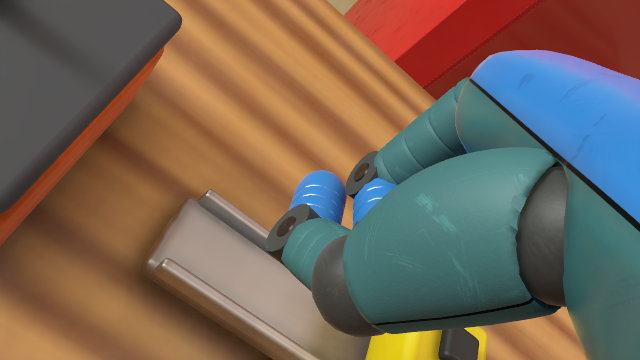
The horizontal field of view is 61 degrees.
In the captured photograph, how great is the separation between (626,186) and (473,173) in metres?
0.025

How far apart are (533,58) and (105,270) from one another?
19.9cm

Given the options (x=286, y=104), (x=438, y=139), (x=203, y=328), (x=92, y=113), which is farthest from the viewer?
(x=286, y=104)

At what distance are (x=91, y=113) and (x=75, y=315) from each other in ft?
0.288

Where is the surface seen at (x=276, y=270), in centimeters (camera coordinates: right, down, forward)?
(-2.2, 4.6, 27.7)

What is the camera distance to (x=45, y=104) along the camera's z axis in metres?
0.183

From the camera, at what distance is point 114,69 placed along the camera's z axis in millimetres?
205

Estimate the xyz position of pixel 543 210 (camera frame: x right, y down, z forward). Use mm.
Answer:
(33, 5, 80)

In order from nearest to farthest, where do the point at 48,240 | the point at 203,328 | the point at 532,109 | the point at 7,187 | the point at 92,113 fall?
the point at 532,109, the point at 7,187, the point at 92,113, the point at 48,240, the point at 203,328

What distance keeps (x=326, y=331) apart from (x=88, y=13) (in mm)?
183

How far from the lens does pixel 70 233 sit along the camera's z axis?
0.780 ft

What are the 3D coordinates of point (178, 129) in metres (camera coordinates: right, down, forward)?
(-0.077, -0.028, 0.296)

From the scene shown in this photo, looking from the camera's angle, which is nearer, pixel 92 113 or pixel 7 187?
pixel 7 187

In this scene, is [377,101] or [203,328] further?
[377,101]

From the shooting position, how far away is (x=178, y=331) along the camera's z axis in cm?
24.7

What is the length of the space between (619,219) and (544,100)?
0.036 metres

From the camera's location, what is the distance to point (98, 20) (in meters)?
0.210

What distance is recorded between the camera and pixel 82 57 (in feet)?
0.653

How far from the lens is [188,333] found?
250 millimetres

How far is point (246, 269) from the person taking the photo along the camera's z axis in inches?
10.49

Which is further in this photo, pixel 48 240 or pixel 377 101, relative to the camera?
pixel 377 101

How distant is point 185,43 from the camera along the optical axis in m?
0.326

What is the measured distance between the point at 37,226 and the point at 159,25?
10.0cm
